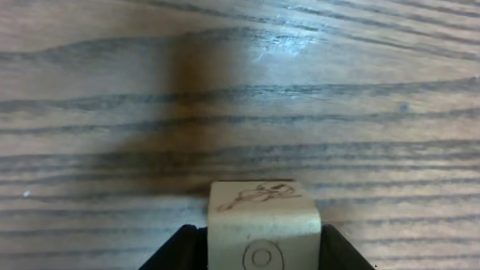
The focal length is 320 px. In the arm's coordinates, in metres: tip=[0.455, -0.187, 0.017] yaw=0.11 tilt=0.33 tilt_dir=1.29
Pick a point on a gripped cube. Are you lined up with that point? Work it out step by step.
Gripped cube: at (263, 213)
Where the gripper would land: (247, 243)
Gap right in the picture ≈ 0.003 m
Gap up in the picture ≈ 0.012 m
Picture right, in the arm's axes = (cos(yaw), sin(yaw)) = (cos(0.11), sin(0.11)) = (0.994, 0.110)
Picture up, in the arm's axes = (-sin(yaw), cos(yaw)) = (-0.110, 0.994)
Move = gap right × picture right + gap up × picture up = 0.003 × (0.994, 0.110) + 0.012 × (-0.110, 0.994) = (0.002, 0.012) m
Goal = tip + move = (0.455, -0.187) + (0.002, 0.012) = (0.457, -0.175) m
Length of the move = √(0.002² + 0.012²) = 0.012 m
Lined up (within 0.02 m)? 0.012 < 0.02, so yes
